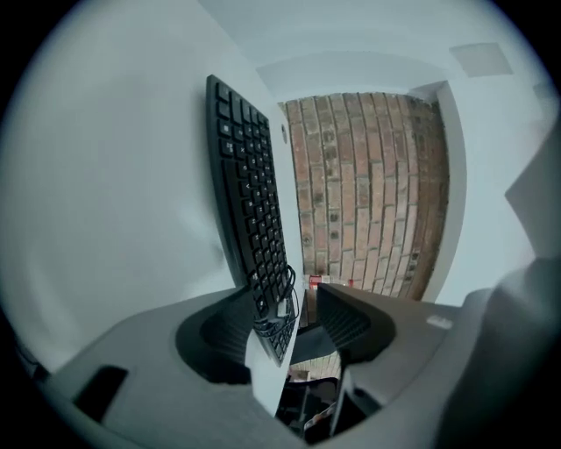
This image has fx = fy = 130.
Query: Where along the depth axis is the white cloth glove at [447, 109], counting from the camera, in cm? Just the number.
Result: Not in this picture.
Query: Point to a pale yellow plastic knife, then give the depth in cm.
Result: No pale yellow plastic knife in view.
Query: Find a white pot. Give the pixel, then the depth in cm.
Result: Not found.
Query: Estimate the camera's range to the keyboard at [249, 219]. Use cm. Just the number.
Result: 13.2
